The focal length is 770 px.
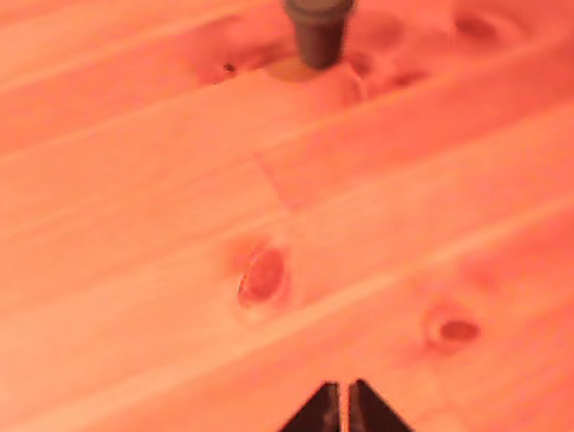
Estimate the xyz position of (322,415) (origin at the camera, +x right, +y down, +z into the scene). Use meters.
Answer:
(0.005, 0.029, 0.112)

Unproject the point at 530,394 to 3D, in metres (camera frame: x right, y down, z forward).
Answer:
(0.094, 0.069, 0.296)

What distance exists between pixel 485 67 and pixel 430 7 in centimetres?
5.3

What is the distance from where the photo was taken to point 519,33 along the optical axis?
1.360 ft

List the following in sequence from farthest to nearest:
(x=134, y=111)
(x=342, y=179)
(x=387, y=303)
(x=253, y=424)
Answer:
(x=134, y=111) → (x=342, y=179) → (x=387, y=303) → (x=253, y=424)

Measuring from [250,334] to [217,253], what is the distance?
0.043 m

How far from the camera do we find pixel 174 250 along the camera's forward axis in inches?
13.48

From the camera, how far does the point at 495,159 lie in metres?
0.365

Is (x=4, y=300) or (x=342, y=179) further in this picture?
(x=342, y=179)

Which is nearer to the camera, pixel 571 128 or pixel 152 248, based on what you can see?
pixel 152 248

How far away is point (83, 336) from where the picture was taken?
12.58 inches

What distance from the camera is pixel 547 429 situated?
288mm

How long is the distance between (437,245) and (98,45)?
0.213 metres

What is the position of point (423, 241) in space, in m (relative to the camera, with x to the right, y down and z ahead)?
(0.060, 0.011, 0.339)

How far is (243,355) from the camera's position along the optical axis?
31.2 centimetres

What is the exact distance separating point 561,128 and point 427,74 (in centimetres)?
7.2

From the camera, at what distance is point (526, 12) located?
42.3 centimetres

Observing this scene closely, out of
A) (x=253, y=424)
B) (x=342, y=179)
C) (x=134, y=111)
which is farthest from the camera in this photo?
(x=134, y=111)

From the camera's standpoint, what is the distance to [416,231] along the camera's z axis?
343 mm

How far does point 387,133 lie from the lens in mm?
378

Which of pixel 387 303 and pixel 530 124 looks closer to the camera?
pixel 387 303

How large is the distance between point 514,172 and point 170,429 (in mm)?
192

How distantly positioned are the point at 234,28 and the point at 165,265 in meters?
0.153
